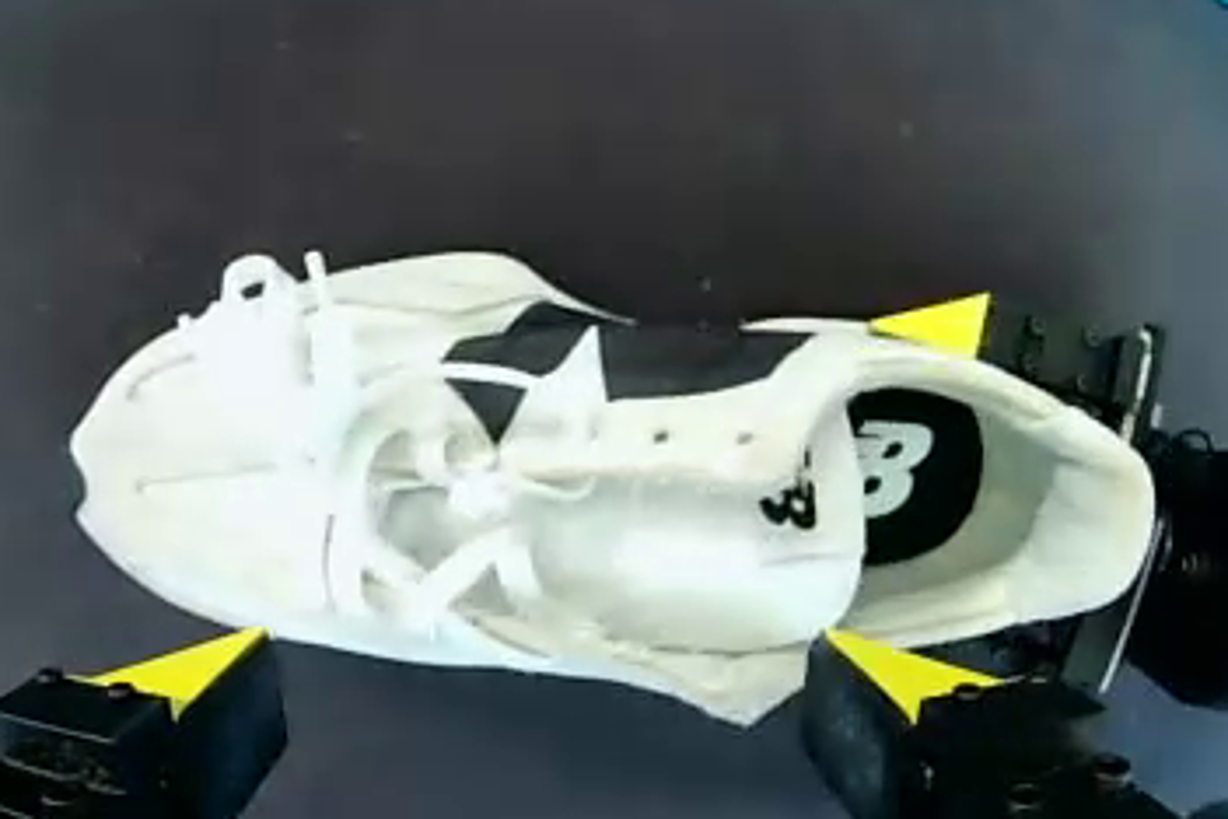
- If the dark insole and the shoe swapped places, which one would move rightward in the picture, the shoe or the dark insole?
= the shoe
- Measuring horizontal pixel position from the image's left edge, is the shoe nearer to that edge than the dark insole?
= yes
